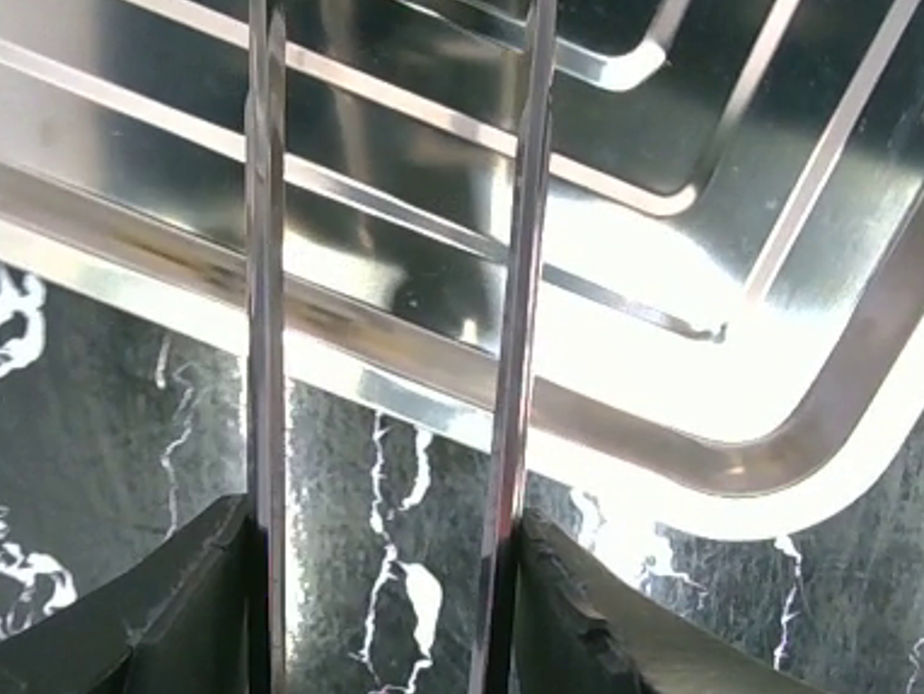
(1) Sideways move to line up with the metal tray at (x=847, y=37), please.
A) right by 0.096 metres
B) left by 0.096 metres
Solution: A
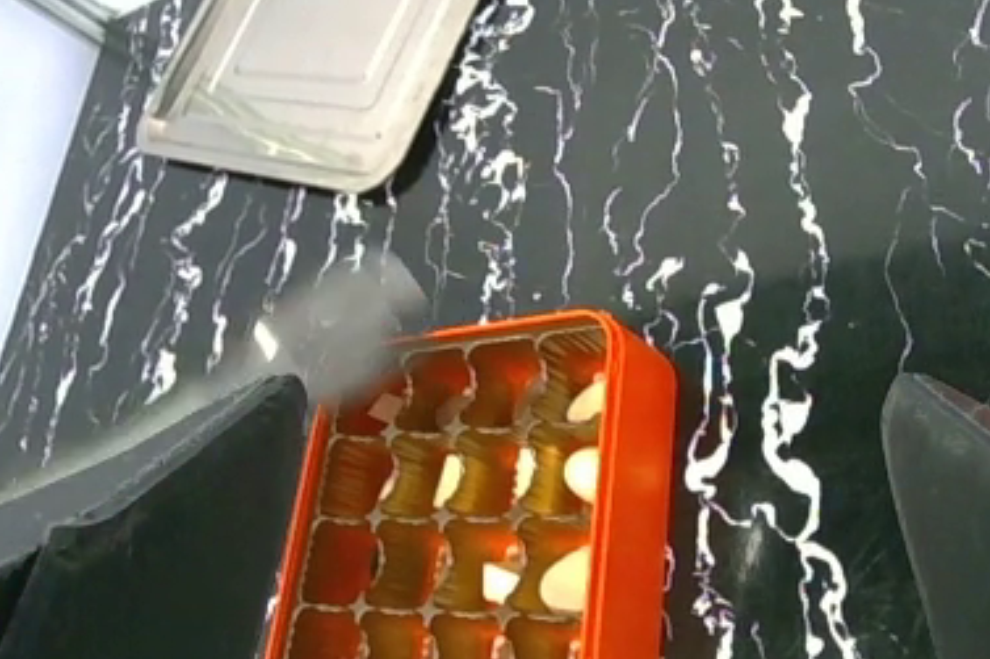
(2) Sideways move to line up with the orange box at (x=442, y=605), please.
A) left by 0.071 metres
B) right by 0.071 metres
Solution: A
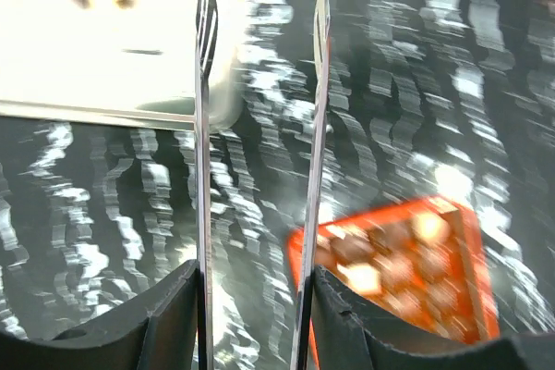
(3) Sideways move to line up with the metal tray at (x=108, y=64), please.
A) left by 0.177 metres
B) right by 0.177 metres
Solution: A
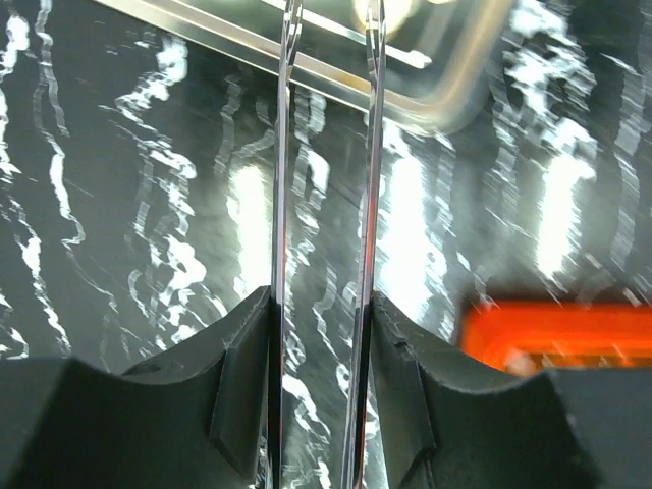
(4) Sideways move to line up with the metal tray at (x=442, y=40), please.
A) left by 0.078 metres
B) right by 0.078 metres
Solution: B
